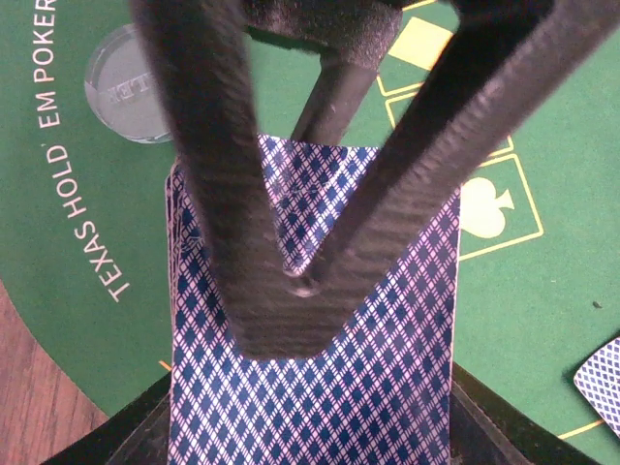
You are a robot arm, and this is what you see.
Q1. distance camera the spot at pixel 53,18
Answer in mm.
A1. Approximately 197 mm

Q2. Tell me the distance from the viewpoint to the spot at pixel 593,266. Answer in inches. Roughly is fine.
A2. Approximately 7 in

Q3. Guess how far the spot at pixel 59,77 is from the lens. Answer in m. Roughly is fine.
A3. Approximately 0.20 m

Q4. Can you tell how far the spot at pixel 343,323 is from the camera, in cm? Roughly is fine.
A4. Approximately 7 cm

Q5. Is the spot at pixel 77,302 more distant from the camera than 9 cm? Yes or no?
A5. Yes

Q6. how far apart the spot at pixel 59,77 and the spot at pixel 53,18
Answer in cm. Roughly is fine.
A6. Approximately 3 cm

